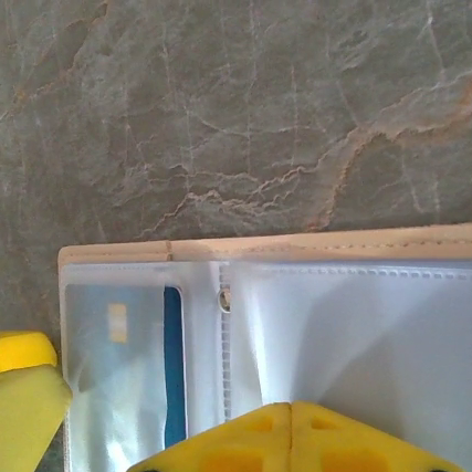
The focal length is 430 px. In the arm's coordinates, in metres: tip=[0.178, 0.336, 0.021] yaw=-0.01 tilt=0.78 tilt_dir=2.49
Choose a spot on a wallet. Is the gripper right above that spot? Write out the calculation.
Wallet: pixel (460, 337)
Going straight down, the gripper lands at: (313, 415)
Offset right in the image ≈ 0.034 m
Offset up in the image ≈ 0.022 m
Image right, in the arm's axes = (cos(yaw), sin(yaw)) = (cos(-0.01), sin(-0.01)) = (1.000, -0.010)
Image up, in the arm's axes = (-sin(yaw), cos(yaw)) = (0.010, 1.000)
Move = offset right × image right + offset up × image up = 0.034 × (1.000, -0.010) + 0.022 × (0.010, 1.000) = (0.034, 0.022) m
Target = tip + move = (0.178, 0.336) + (0.034, 0.022) = (0.212, 0.358) m
Distance to move = √(0.034² + 0.022²) = 0.040 m
Lined up (within 0.02 m)? 0.040 ≥ 0.02, so no
